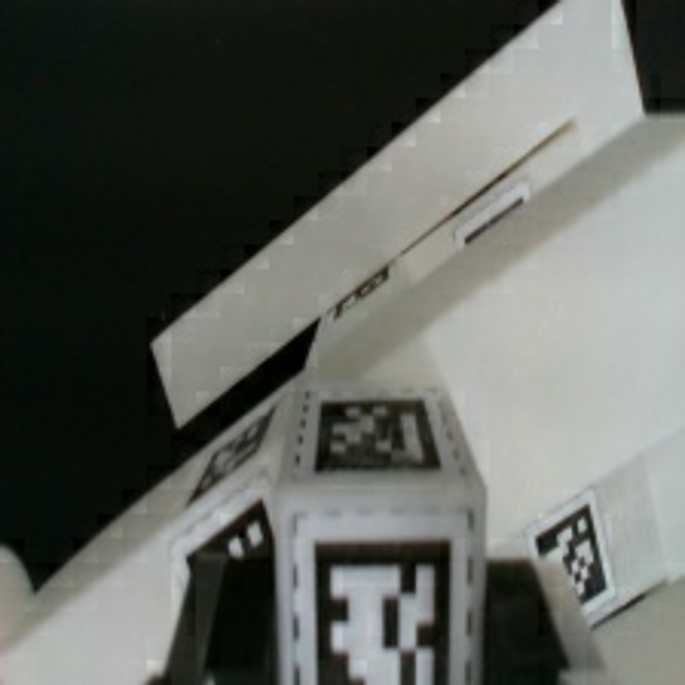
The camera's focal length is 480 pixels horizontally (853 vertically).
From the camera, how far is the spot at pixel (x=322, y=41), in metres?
0.185
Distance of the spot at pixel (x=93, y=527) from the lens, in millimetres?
220
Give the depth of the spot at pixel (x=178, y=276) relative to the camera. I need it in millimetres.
201
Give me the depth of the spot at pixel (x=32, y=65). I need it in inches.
7.7
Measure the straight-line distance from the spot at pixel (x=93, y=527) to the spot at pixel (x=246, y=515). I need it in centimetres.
15.1
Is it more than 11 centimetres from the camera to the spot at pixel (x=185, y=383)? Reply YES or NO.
YES
